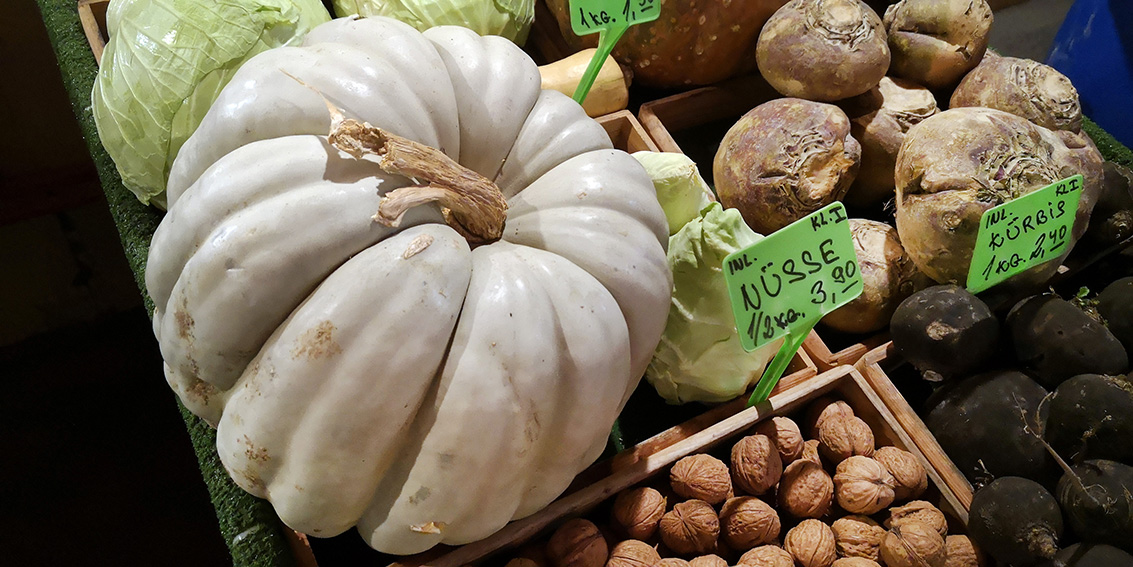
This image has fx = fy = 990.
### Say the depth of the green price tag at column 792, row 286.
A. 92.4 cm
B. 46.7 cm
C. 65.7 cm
C

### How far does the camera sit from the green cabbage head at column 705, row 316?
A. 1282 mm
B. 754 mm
B

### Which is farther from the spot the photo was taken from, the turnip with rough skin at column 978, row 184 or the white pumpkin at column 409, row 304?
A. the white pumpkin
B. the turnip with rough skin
B

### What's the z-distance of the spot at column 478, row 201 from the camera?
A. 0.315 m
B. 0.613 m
B

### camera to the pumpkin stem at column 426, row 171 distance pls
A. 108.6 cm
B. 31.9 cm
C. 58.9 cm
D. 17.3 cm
C

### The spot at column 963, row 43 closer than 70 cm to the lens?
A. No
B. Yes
A

